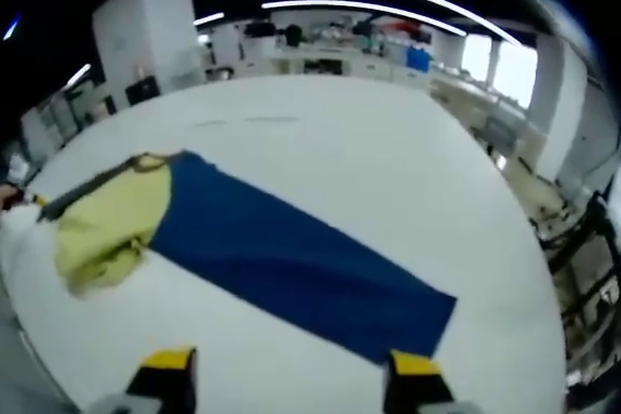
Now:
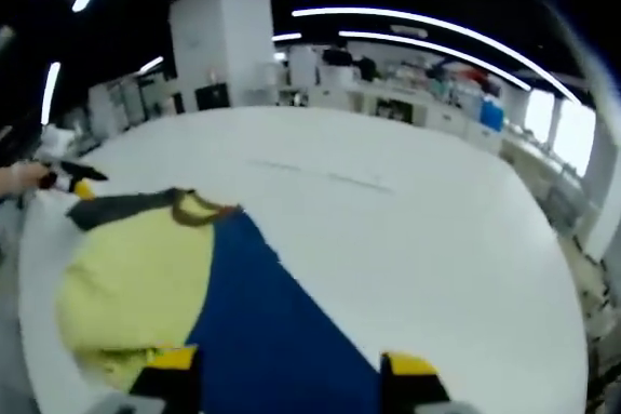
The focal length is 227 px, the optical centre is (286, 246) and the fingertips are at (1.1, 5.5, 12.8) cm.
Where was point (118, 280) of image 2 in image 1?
[100, 216]
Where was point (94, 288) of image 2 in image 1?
[83, 226]
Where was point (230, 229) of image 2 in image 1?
[182, 164]
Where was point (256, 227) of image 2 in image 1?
[204, 159]
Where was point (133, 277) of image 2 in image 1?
[112, 213]
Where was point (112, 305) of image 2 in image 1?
[100, 230]
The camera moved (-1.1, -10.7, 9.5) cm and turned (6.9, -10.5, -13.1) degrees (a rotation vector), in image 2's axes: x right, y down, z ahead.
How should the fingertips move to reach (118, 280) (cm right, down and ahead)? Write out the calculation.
In image 1: (100, 216)
Lens distortion: too large to triangulate
Depth by eye ≈ 22.4 cm
Right of the camera ≈ -21.0 cm
Down from the camera ≈ 4.2 cm
From the fingertips = (right, down, depth) − fingertips = (-21.0, 4.2, 22.4) − (1.1, 5.5, 12.8) = (-22.1, -1.3, 9.6) cm
Between the fingers? no
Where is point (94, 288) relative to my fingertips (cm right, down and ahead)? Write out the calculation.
In image 1: (83, 226)
Lens distortion: too large to triangulate
Depth by eye ≈ 19.2 cm
Right of the camera ≈ -22.5 cm
Down from the camera ≈ 4.8 cm
From the fingertips = (right, down, depth) − fingertips = (-22.5, 4.8, 19.2) − (1.1, 5.5, 12.8) = (-23.6, -0.7, 6.4) cm
Between the fingers? no
